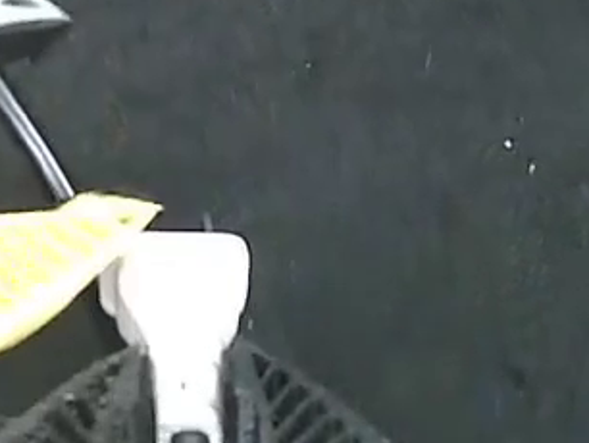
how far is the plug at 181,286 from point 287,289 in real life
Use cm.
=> 7.1 cm
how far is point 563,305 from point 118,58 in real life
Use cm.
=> 12.4 cm
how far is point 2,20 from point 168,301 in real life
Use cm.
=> 4.8 cm
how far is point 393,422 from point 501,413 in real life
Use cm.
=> 2.8 cm
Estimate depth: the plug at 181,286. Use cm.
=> 13.6 cm
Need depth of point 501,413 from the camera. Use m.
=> 0.216 m
